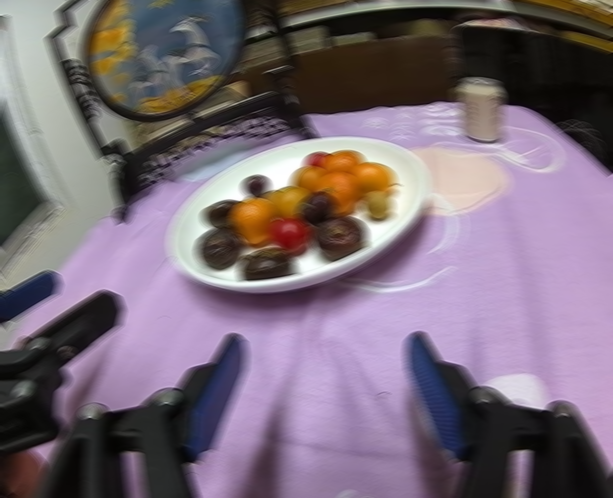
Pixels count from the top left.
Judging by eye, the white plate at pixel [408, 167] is 27.2 cm from the camera.
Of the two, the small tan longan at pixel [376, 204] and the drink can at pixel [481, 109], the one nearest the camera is the small tan longan.
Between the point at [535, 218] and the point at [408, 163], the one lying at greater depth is the point at [408, 163].
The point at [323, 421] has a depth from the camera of 13.9 cm.
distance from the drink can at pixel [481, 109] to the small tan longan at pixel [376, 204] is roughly 24.3 cm
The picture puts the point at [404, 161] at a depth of 28.0 cm.
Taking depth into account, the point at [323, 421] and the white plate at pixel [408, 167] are 23.9 cm apart.
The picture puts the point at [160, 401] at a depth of 7.0 cm.
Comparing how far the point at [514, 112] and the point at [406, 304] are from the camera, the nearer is the point at [406, 304].
